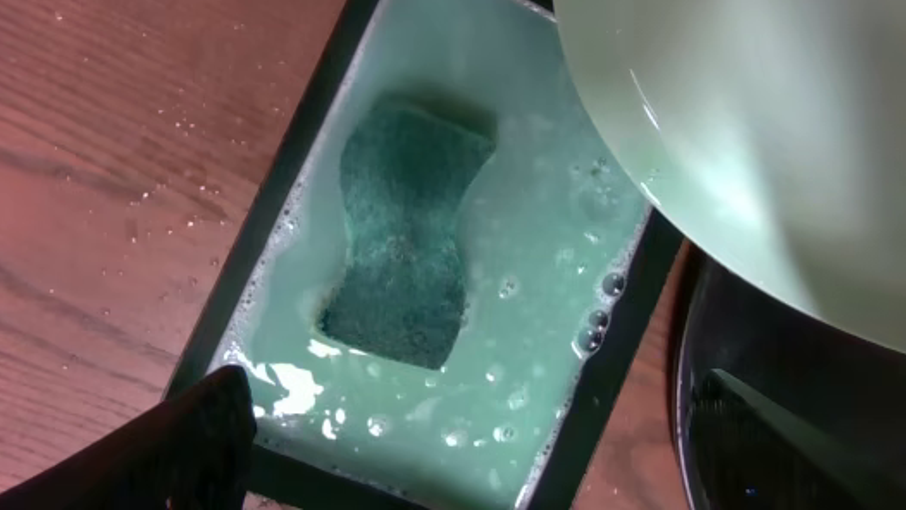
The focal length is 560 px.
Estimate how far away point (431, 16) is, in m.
0.280
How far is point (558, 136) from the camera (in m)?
0.290
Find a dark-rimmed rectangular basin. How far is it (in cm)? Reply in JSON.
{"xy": [290, 217], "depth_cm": 27.0}
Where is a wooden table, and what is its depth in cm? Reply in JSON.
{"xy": [90, 149], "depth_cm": 26.7}
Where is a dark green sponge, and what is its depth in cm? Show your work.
Location: (409, 235)
Opposite edges: (380, 356), (423, 115)
Size in the image = √((423 - 380)² + (356 - 115)²) = 245 px
Physical size ≈ 12.1 cm
Distance from the camera = focal length · physical size / size in the image = 560 · 12.1 / 245 = 27.7 cm
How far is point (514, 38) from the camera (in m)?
0.286
